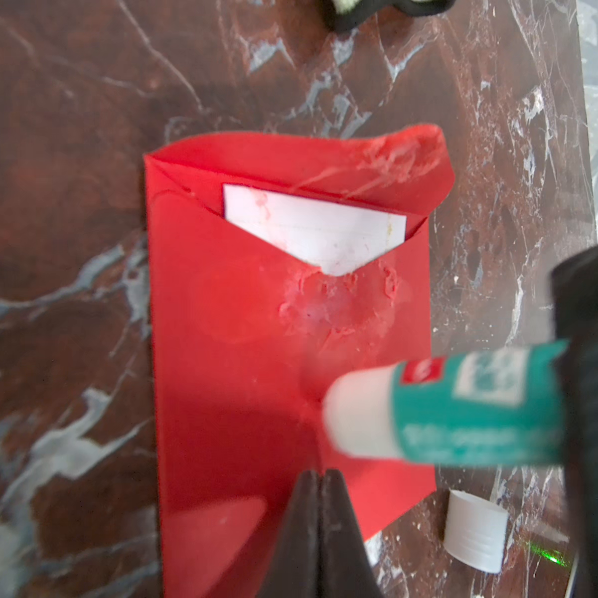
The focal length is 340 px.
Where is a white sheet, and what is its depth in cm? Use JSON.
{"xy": [316, 232], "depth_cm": 10.1}
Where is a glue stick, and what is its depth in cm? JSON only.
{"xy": [441, 409], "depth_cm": 7.1}
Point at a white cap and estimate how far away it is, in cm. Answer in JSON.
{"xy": [476, 534], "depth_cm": 13.9}
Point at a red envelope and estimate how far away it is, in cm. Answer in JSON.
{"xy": [239, 362], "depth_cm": 8.4}
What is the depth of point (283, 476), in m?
0.093
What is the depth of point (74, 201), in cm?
6.4
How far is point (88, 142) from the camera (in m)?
0.066
